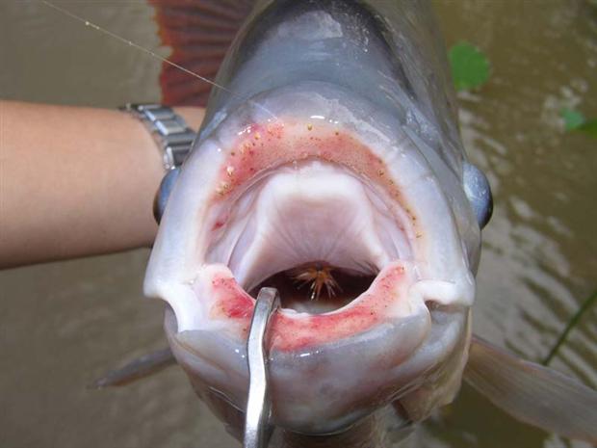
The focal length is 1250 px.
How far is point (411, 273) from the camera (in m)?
0.349
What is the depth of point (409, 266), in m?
0.351
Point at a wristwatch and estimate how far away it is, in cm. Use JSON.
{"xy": [166, 131], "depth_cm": 60.4}
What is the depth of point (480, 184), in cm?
42.5
